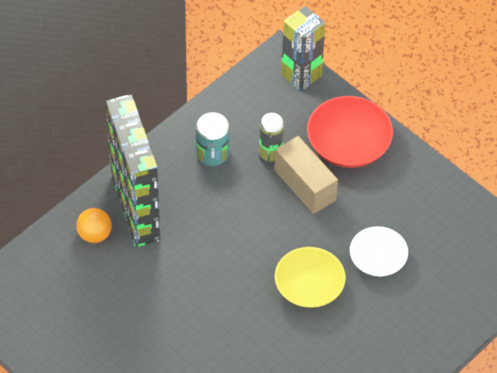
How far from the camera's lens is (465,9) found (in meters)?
5.670

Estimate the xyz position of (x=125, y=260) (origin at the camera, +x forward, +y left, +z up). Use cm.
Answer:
(430.0, 26.9, -16.2)

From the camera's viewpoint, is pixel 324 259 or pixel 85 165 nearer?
pixel 324 259

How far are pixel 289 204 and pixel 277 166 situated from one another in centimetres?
9.2

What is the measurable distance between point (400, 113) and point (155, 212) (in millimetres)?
1395

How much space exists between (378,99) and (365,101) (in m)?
0.998

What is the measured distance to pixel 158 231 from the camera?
4.299 meters

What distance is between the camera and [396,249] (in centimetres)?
431.4

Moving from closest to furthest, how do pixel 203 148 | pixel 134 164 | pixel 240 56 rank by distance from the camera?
1. pixel 134 164
2. pixel 203 148
3. pixel 240 56

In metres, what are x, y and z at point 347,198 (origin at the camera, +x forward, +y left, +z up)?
(4.402, -0.221, -0.027)

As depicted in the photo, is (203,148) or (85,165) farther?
(85,165)

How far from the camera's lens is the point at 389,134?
445.1 centimetres

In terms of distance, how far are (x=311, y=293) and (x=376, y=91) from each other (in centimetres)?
135.7

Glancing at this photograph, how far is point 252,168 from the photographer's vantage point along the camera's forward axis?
4.445 metres

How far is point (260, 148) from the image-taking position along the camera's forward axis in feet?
14.497

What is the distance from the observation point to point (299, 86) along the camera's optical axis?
4560mm

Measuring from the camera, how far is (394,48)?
5586 mm
